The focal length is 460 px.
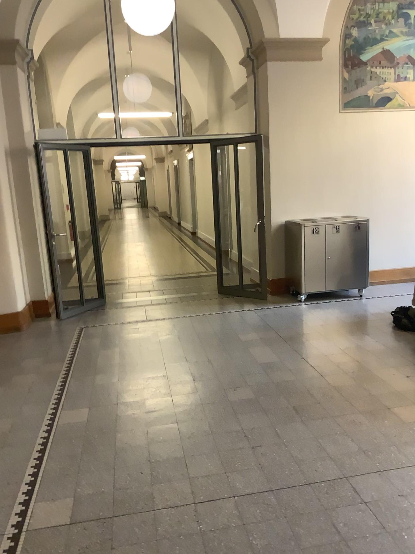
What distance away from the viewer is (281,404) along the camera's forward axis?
3191mm

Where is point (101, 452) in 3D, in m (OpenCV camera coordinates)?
(-0.63, 1.08, 2.74)

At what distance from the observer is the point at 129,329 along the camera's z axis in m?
4.98

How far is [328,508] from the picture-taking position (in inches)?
85.6

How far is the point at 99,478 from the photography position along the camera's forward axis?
2.50 metres

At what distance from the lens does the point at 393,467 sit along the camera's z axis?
244cm

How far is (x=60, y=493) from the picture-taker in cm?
240

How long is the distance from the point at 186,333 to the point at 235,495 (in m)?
2.54

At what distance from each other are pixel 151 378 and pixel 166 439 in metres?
0.94

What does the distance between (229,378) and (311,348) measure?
0.94 metres

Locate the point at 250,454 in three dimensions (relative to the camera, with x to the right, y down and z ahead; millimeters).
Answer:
(253, 1051, 2631)

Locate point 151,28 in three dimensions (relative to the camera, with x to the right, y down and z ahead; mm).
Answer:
(-508, -2230, 4219)

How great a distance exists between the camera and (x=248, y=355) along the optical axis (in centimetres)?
414

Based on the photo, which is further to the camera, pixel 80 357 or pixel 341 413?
pixel 80 357

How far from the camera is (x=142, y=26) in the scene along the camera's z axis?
4.21m

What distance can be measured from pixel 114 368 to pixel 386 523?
8.31 ft

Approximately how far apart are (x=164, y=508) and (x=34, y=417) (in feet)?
4.57

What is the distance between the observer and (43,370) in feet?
13.3

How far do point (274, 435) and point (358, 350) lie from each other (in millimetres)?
1597
